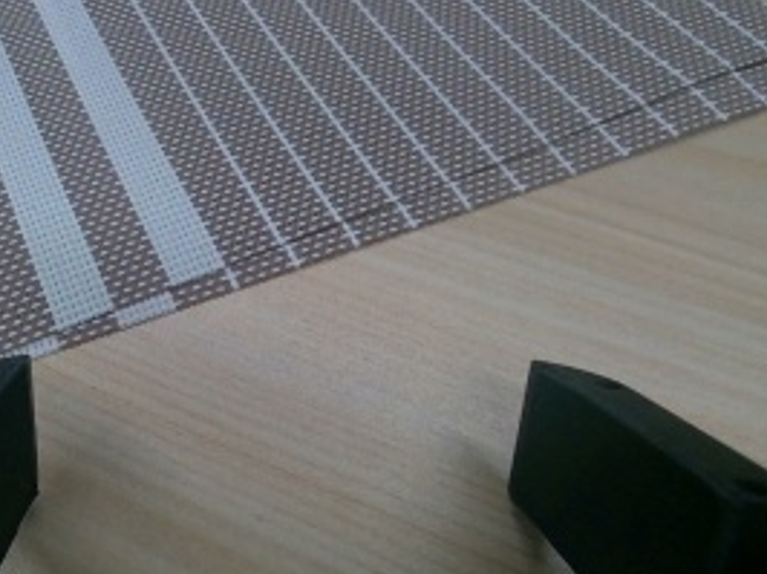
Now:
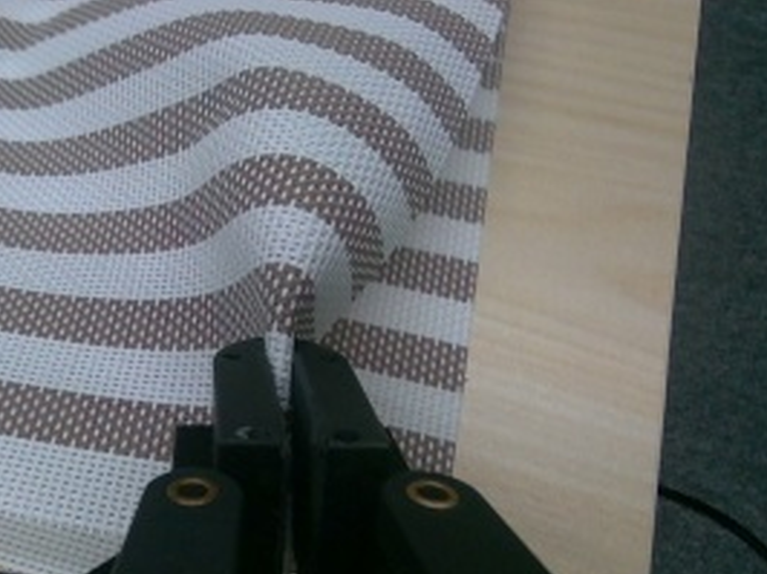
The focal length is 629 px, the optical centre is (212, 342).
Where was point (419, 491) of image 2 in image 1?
on the gripper
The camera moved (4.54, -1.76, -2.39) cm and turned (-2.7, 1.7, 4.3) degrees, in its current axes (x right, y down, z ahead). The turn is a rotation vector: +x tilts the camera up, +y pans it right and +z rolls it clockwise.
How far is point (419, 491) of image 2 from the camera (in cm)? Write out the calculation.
Same point in image 1: it moves with the camera, so can't triangulate
Depth: about 7.0 cm
